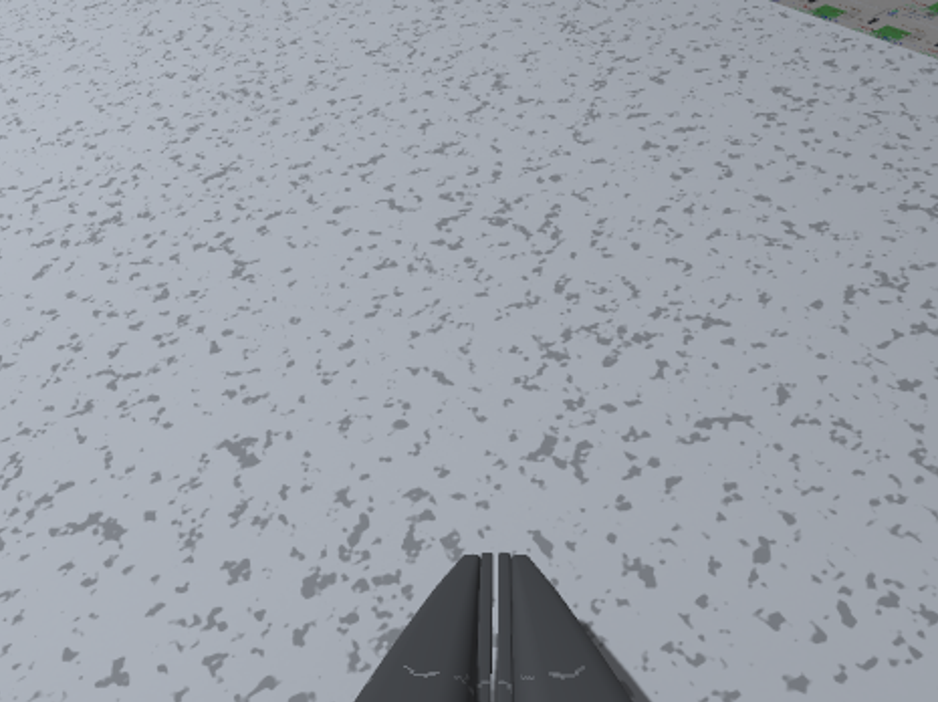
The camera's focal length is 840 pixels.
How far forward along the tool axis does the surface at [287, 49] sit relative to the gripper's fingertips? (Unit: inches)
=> 8 in
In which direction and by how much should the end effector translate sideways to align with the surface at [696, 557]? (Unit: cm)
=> Right 3 cm
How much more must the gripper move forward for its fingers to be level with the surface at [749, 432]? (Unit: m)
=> 0.03 m
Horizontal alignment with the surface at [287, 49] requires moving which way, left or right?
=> Left
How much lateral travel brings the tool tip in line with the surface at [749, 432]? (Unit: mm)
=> Right 42 mm
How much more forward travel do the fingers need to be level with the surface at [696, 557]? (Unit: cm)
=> 1 cm
